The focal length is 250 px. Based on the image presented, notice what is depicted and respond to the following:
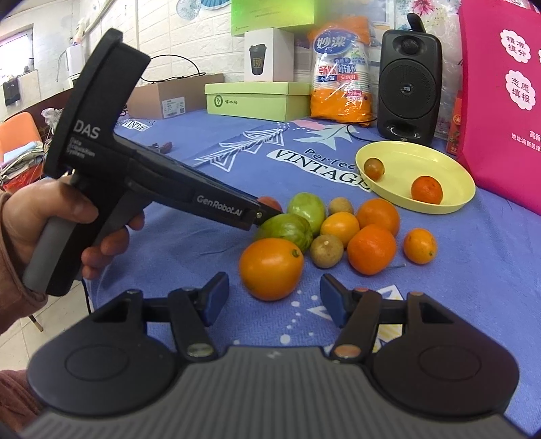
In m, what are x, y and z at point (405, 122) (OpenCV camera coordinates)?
(0.258, -0.182, 0.416)

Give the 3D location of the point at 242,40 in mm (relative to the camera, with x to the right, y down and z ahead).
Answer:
(-98, -579, 673)

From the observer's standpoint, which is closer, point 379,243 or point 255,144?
point 379,243

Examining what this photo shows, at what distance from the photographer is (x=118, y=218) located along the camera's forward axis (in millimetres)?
143

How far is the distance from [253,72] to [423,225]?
562 mm

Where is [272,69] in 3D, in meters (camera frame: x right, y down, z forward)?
(0.001, -0.368, 0.551)

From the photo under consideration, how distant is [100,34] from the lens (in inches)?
47.55

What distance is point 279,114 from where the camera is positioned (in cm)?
54.4

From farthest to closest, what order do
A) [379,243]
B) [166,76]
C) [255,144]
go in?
[166,76] → [255,144] → [379,243]

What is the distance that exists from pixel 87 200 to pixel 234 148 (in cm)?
32.9

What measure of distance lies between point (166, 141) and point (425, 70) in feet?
1.79

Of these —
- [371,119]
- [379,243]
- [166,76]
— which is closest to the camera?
[379,243]

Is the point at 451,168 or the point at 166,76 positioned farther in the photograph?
the point at 166,76

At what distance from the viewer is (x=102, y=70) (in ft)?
0.30

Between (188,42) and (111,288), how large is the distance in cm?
100.4

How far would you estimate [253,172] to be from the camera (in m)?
0.35

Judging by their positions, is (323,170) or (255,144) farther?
(255,144)

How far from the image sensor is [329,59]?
0.49 m

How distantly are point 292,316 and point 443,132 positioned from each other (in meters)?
0.57

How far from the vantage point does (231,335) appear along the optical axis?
14.6cm

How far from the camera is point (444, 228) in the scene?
0.23 meters

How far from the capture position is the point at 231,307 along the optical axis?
16.6cm

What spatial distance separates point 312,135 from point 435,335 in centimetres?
46.3
